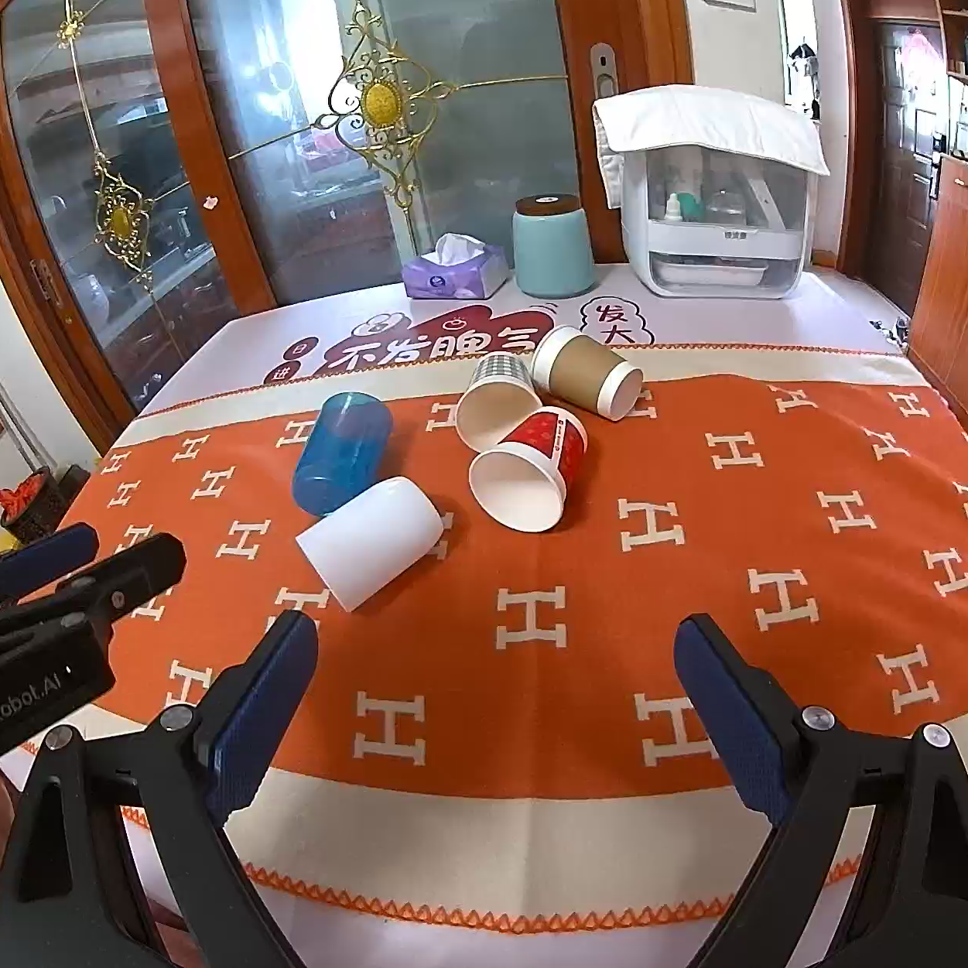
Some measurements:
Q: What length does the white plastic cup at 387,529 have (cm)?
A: 9.3 cm
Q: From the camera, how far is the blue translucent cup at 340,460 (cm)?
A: 37.4 cm
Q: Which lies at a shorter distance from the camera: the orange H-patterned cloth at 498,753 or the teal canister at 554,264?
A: The orange H-patterned cloth
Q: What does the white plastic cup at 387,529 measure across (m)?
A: 0.063 m
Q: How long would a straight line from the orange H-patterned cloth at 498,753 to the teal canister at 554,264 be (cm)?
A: 59.4 cm
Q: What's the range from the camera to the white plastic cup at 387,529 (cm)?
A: 32.1 cm
